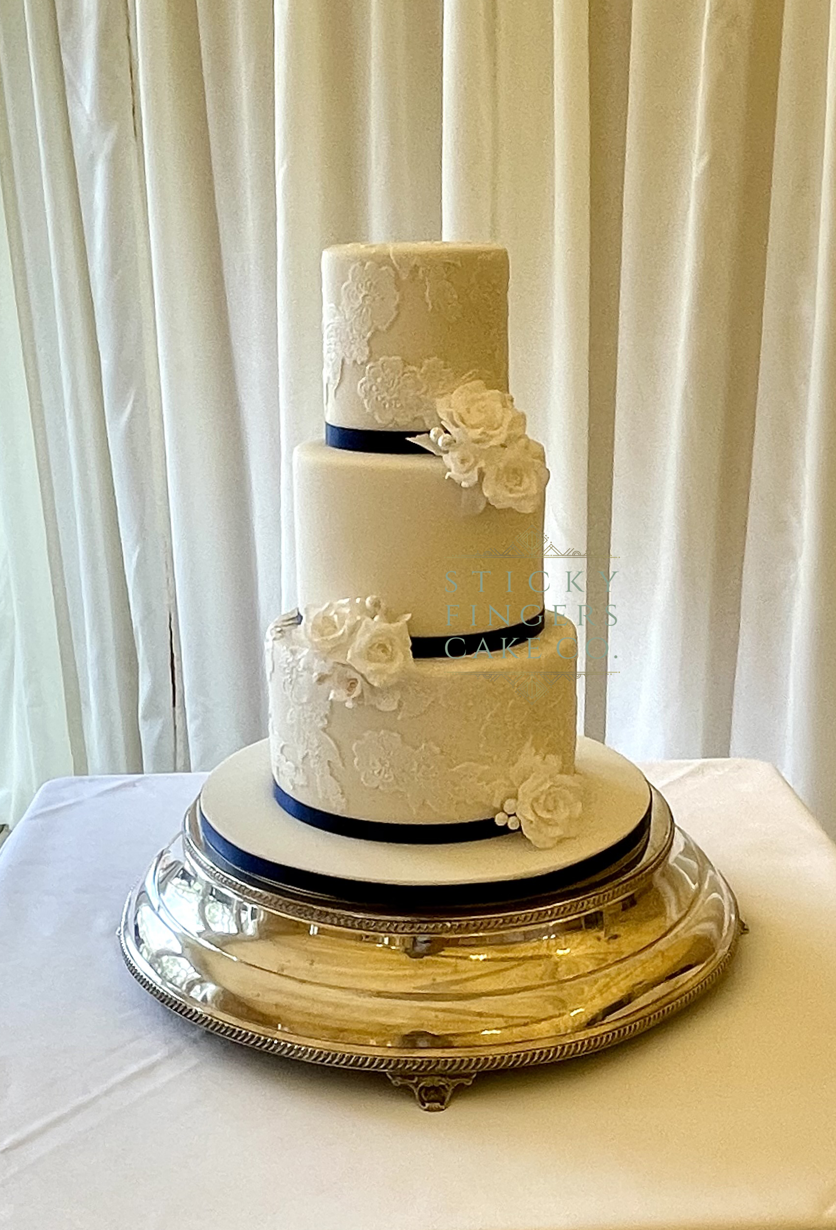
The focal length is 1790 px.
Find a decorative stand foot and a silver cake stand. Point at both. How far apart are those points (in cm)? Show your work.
Decorative stand foot: at (430, 1087), depth ≈ 129.6 cm
Silver cake stand: at (429, 963), depth ≈ 133.0 cm
Gap in the image plane ≈ 8.3 cm
Depth gap = 133.0 − 129.6 = 3.4 cm
Straight-line distance = √(gap in the image plane² + depth gap²) = √(8.3² + 3.4²) = 9.0 cm
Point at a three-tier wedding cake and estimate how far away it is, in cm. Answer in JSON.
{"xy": [422, 623], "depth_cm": 142.1}
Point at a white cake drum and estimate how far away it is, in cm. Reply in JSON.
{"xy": [417, 867], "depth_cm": 138.2}
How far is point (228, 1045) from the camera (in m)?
1.367
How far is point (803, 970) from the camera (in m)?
1.442
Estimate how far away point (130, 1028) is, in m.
1.384
